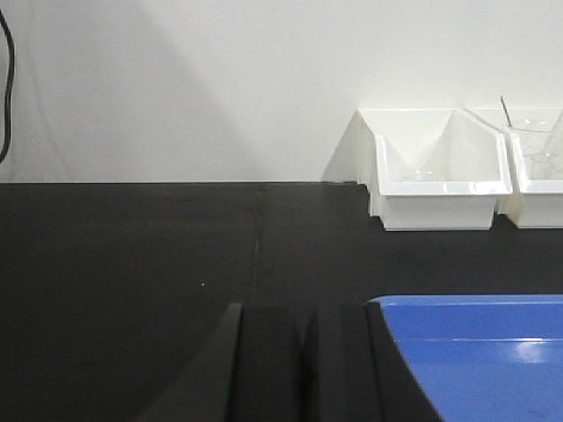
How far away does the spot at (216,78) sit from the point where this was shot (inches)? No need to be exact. I'd estimate 32 inches.
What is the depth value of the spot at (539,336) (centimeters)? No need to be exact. Approximately 47 centimeters.
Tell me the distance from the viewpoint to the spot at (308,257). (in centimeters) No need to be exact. It's roughly 63 centimeters from the lens.
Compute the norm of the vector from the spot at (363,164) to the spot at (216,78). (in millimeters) Straight line: 239 millimeters.
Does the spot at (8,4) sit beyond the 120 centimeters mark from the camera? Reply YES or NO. NO
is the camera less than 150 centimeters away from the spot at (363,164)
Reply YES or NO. YES
